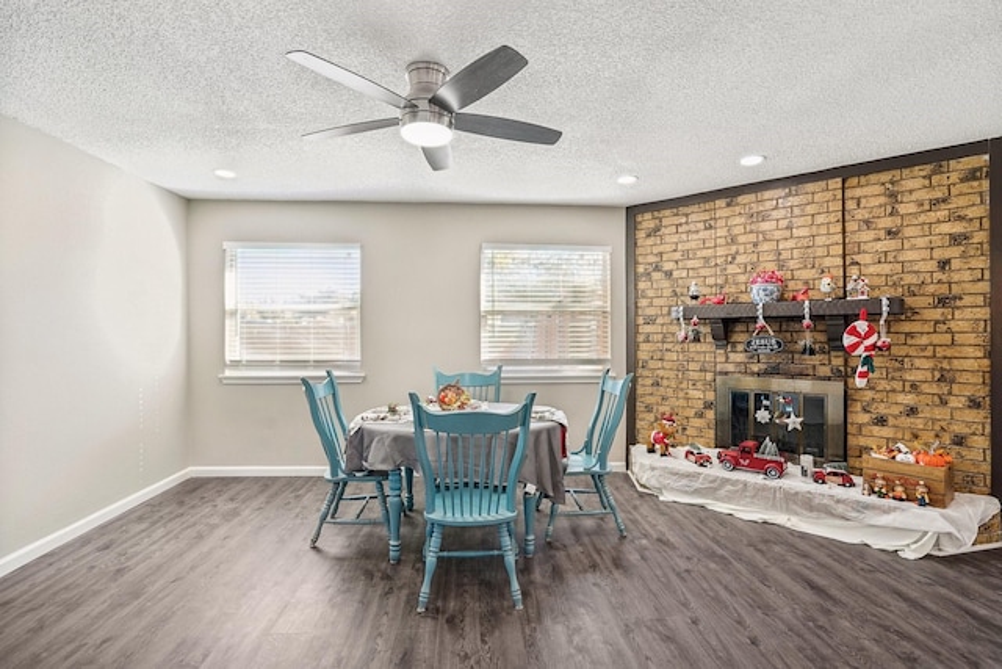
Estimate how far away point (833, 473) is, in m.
3.580
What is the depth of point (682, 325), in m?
4.504
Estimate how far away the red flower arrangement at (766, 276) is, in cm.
404.7
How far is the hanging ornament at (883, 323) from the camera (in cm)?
351.3
